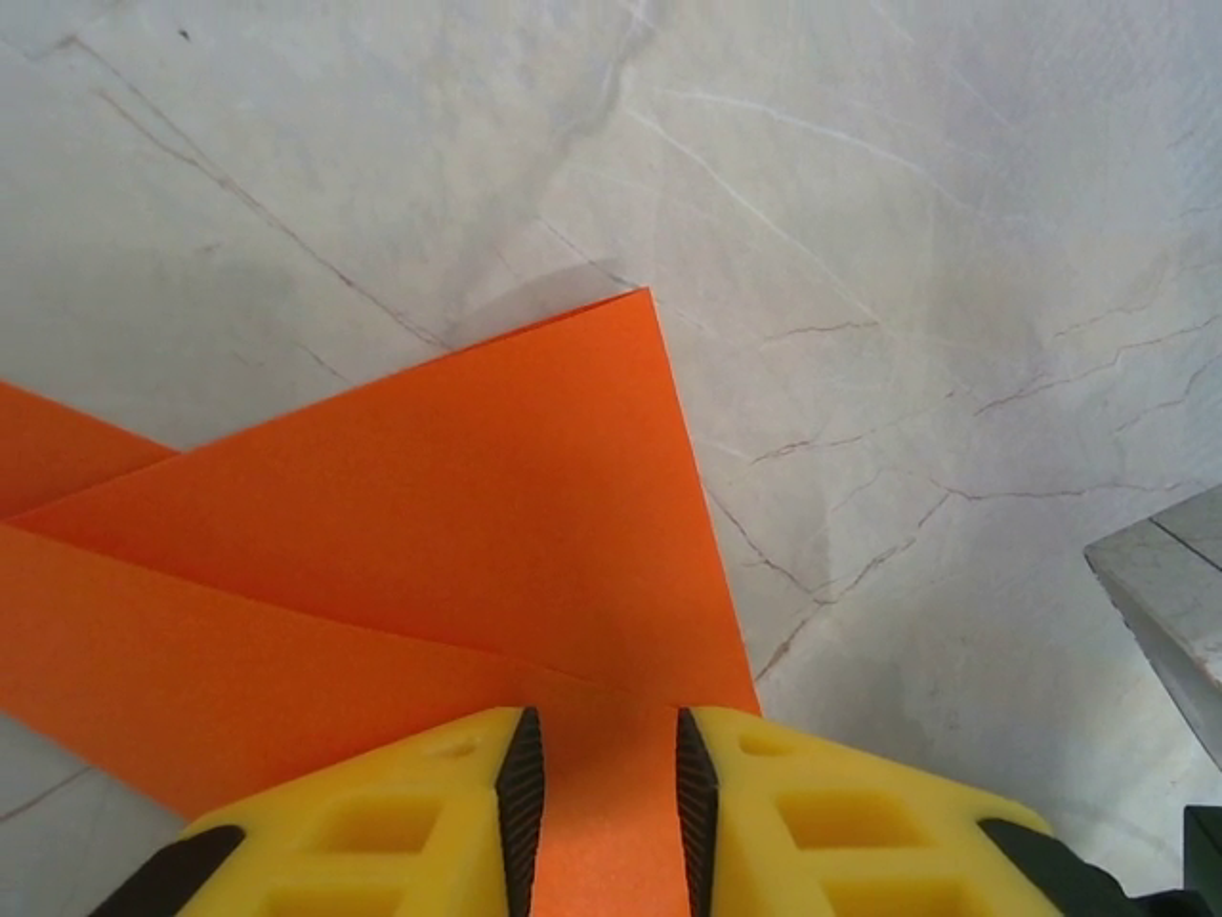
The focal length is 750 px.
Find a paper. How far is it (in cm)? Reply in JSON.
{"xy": [493, 505], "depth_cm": 8.8}
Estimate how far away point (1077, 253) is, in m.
0.148
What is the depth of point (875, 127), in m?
0.115
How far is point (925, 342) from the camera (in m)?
0.127
